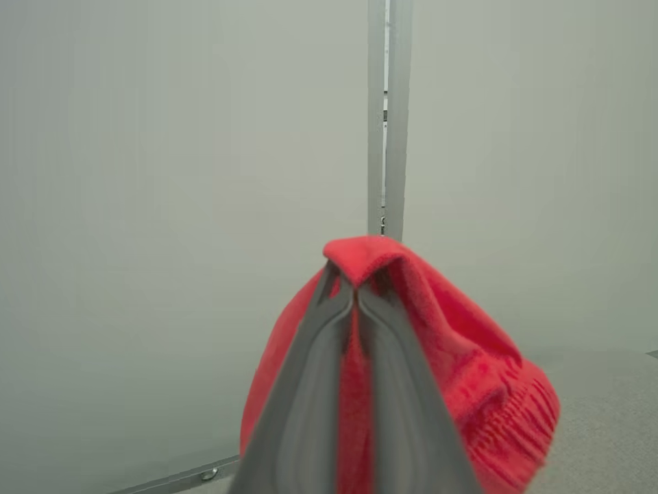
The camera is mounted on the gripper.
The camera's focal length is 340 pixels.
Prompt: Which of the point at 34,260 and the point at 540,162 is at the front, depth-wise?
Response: point at 34,260

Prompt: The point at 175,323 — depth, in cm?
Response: 46.3

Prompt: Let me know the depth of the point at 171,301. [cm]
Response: 44.9

